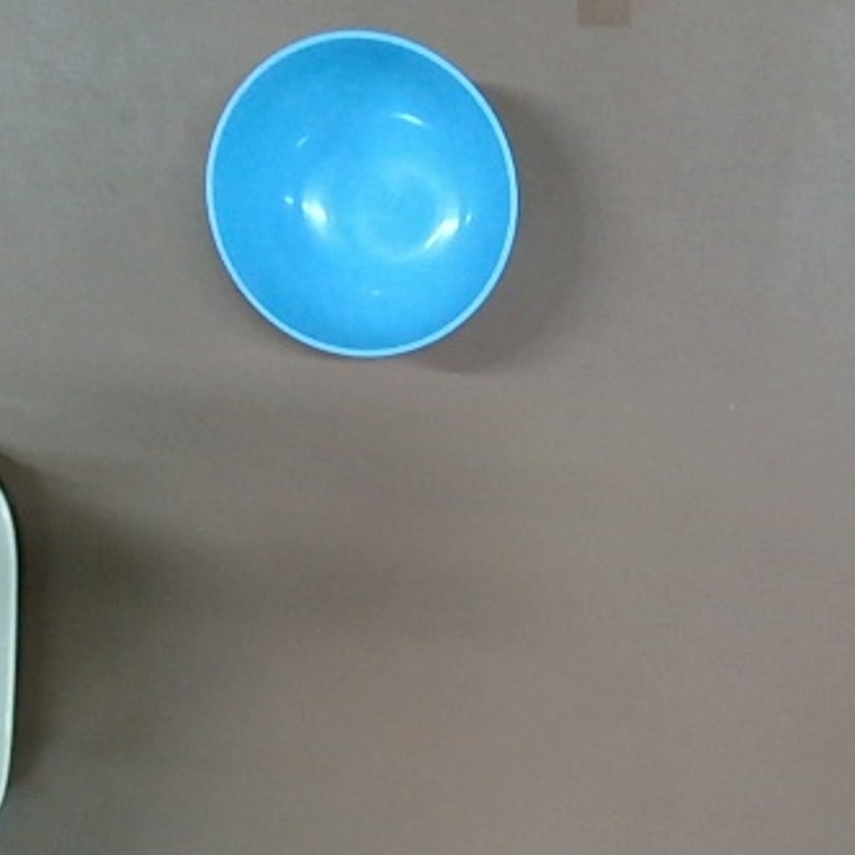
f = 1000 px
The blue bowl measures 13cm across.
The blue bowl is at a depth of 47cm.
